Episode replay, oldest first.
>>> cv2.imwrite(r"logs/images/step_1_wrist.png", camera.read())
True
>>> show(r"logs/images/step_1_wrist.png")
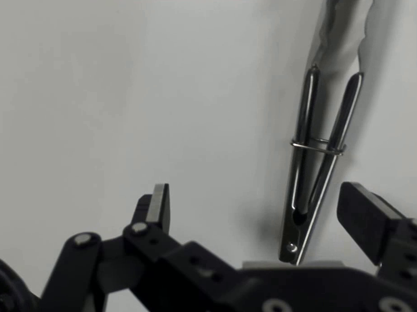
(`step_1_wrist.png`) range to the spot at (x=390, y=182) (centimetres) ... 19
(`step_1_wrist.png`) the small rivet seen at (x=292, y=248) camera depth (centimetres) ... 21
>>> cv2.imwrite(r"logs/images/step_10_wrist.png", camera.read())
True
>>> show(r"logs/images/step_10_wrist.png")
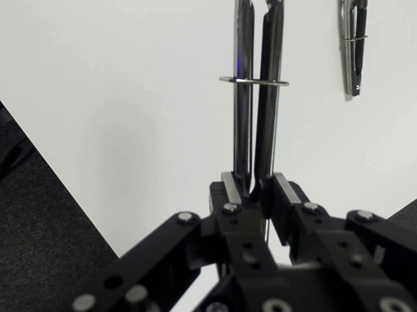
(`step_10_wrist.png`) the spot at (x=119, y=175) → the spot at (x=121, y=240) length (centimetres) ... 10
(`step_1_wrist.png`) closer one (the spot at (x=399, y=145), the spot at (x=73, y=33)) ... spot at (x=399, y=145)
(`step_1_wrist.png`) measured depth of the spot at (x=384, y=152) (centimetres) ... 19
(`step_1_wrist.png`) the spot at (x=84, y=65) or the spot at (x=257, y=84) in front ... spot at (x=257, y=84)
